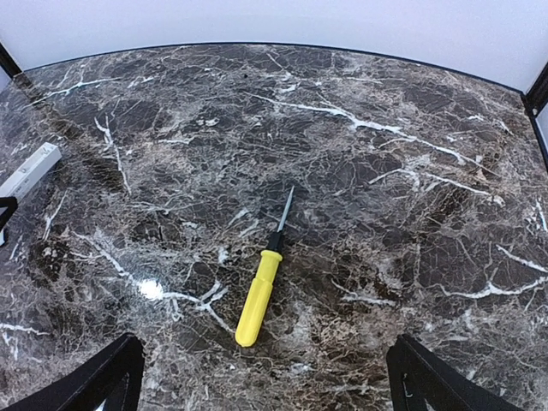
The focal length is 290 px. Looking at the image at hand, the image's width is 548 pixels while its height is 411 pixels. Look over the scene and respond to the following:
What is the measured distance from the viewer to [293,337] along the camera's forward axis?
0.740ft

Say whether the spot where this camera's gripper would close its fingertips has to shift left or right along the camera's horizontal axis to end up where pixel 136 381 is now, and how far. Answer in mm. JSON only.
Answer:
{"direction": "left", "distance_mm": 47}

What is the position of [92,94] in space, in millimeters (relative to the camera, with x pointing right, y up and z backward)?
(-284, 184, -402)

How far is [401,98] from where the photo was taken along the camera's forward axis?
13.03 inches

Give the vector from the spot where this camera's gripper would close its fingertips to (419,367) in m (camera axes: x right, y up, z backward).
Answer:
(0.047, 0.003, 0.022)

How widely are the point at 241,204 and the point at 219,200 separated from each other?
0.023 m

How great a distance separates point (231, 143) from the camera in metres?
0.320

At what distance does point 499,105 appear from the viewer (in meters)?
0.317

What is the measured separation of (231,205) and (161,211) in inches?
2.94

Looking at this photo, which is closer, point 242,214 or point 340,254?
point 340,254

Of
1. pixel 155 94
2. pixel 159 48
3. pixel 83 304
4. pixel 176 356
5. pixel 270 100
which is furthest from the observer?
pixel 159 48

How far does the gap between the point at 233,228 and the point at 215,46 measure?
310 millimetres

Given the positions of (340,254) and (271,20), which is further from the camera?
(271,20)

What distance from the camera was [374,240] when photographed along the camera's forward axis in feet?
0.839

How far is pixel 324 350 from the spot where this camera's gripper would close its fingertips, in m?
0.149

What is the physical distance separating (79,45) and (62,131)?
0.861 ft

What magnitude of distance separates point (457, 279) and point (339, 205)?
0.137 m

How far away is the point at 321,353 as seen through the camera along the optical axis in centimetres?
21.8

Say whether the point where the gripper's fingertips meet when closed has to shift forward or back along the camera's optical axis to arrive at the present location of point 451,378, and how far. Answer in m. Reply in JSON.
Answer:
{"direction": "back", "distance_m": 0.034}

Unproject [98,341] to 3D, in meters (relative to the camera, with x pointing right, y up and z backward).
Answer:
(-0.163, -0.132, -0.234)

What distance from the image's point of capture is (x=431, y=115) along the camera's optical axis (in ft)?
1.033

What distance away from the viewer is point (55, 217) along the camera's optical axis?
30.2 centimetres

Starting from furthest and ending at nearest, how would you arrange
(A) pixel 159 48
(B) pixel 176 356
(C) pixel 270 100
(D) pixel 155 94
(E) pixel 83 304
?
(A) pixel 159 48, (D) pixel 155 94, (C) pixel 270 100, (E) pixel 83 304, (B) pixel 176 356

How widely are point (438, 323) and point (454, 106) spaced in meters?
0.276

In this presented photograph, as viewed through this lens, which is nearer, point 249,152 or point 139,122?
point 249,152

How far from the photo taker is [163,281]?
0.257 metres

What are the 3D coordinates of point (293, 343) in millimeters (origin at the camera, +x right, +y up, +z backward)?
(23, -113, -224)
